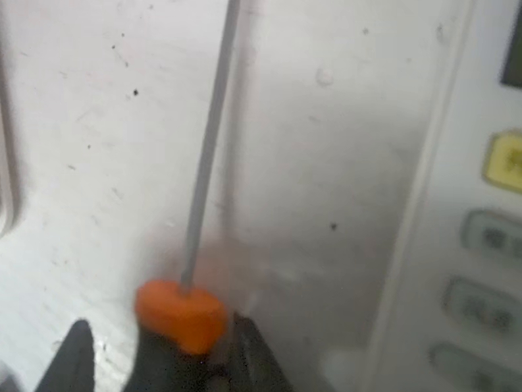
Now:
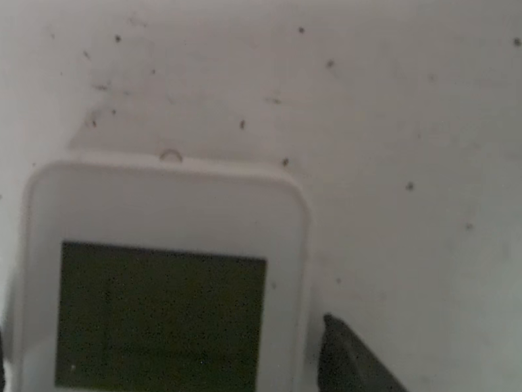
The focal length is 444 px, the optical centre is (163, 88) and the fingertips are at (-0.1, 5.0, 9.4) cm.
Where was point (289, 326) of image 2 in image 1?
out of view
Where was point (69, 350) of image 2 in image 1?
out of view
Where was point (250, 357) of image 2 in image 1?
out of view
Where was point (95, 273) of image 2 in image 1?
out of view
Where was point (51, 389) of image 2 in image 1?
[493, 86]
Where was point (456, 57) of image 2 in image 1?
out of view
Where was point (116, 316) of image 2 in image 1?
out of view
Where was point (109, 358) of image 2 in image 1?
out of view
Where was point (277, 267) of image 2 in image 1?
out of view
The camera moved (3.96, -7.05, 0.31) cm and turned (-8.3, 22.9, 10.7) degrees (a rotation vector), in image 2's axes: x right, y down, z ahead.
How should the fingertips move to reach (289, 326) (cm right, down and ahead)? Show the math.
Match in image 1: out of view, so can't triangulate
Depth by eye ≈ 8.3 cm
Right of the camera ≈ 2.4 cm
Down from the camera ≈ 4.2 cm
Offset = (right, down, depth) - fingertips = (2.4, 4.2, 8.3) - (-0.1, 5.0, 9.4) = (2.5, -0.8, -1.1) cm
Between the fingers? maybe
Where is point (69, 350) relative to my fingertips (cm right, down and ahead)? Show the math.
Match in image 1: out of view, so can't triangulate
Depth by eye ≈ 8.4 cm
Right of the camera ≈ -1.8 cm
Down from the camera ≈ 4.7 cm
Offset = (right, down, depth) - fingertips = (-1.8, 4.7, 8.4) - (-0.1, 5.0, 9.4) = (-1.7, -0.3, -1.0) cm
Between the fingers? yes
